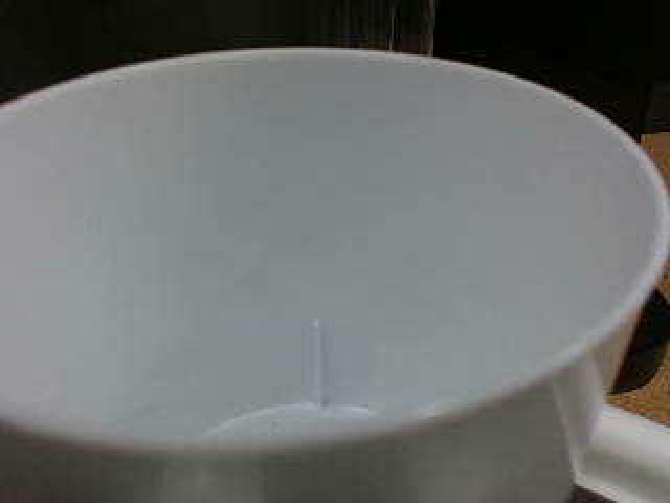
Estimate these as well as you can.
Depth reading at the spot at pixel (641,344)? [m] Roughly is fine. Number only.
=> 0.41
